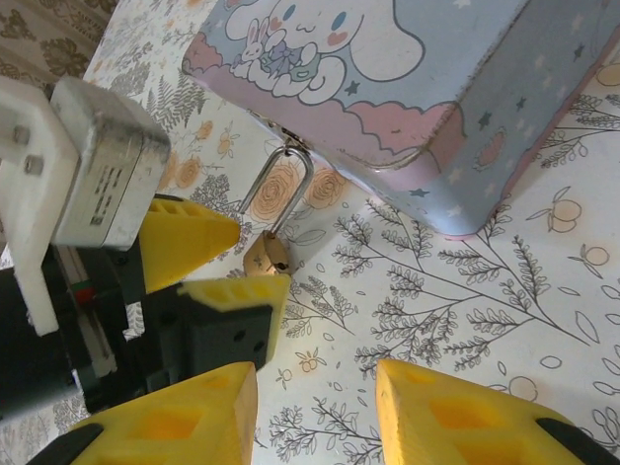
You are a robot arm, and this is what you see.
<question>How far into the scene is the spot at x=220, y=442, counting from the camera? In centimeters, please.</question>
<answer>Roughly 6.2 cm</answer>
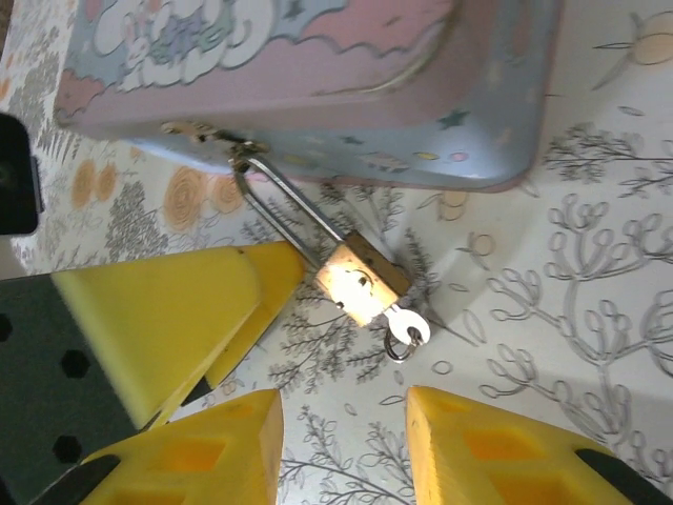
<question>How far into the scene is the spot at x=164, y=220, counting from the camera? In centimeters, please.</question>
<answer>Roughly 24.5 cm</answer>
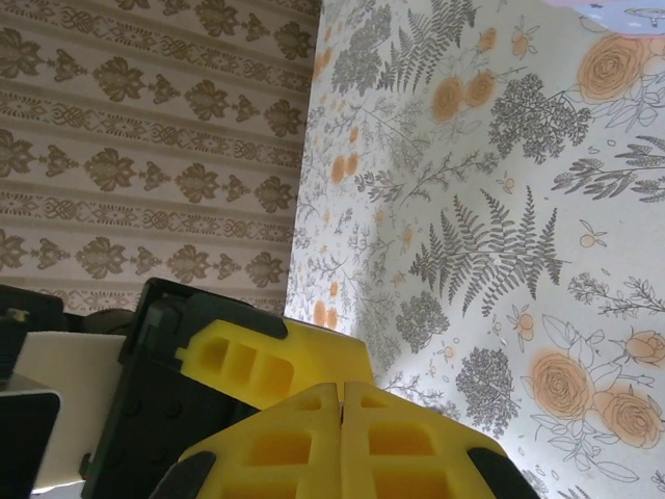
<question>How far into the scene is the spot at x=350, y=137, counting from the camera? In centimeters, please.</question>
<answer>Roughly 53.4 cm</answer>
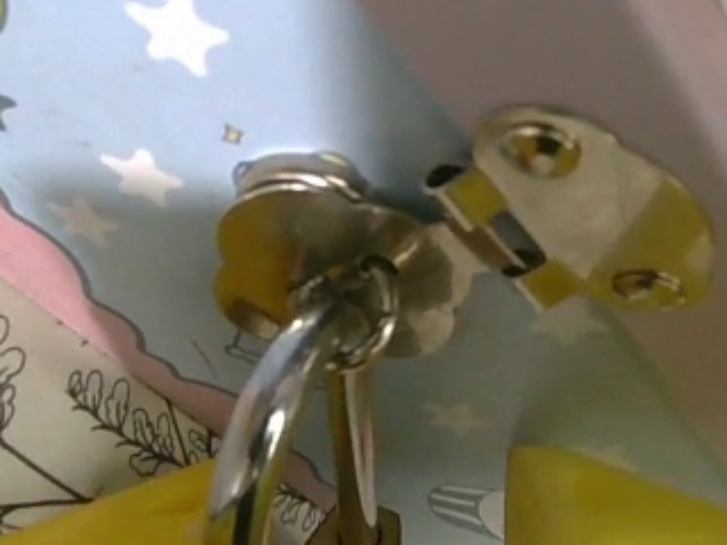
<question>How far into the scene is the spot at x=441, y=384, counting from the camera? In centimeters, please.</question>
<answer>Roughly 8.5 cm</answer>
